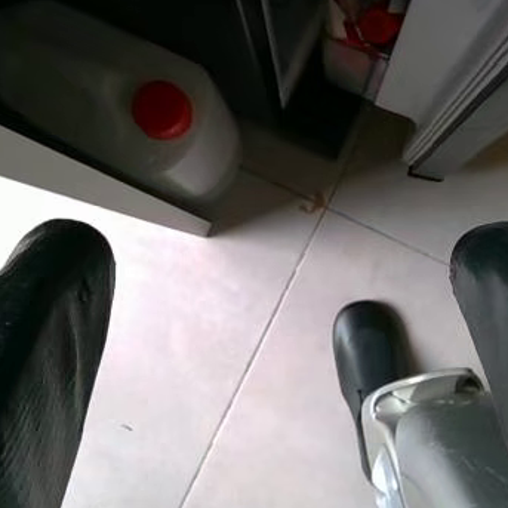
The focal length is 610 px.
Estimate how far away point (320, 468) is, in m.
0.65
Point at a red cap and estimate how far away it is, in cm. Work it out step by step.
Position in the image: (162, 110)
Endpoints: (132, 110), (191, 110)
Span in pixels = 191 − 132 = 59 px
Physical span ≈ 4.3 cm
Distance = focal length × physical span / span in pixels = 610 × 4.3 / 59 = 44.5 cm
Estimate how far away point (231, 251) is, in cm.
66.9
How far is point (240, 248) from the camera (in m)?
0.67
